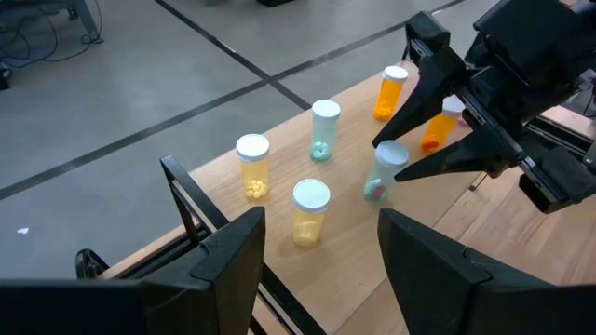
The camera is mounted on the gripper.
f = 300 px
range to the yellow bottle at (394, 73) from gripper tips: 10.9 in
the white cap at (311, 190) ahead of fingertips along the gripper's pointing direction: 4.0 in
